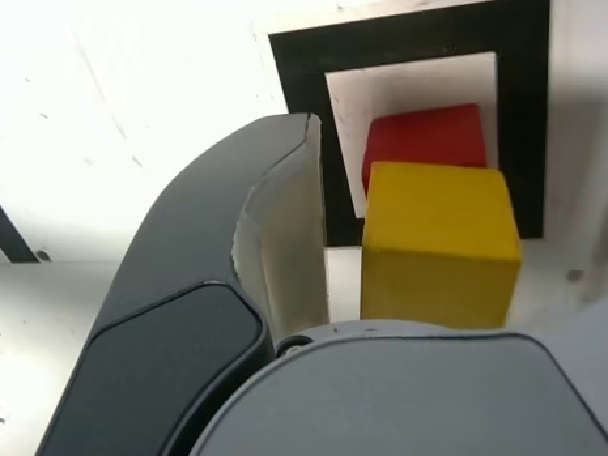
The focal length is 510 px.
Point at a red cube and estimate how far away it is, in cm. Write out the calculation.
Location: (446, 133)
Edges: (365, 156), (482, 132)
Size in pixels = √((482 - 365)² + (156 - 132)²) = 119 px
Actual size ≈ 4.0 cm
Distance from the camera = focal length × actual size / size in pixels = 510 × 4.0 / 119 = 17.1 cm
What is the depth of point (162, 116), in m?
0.218
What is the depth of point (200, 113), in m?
0.213
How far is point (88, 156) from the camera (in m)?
0.238
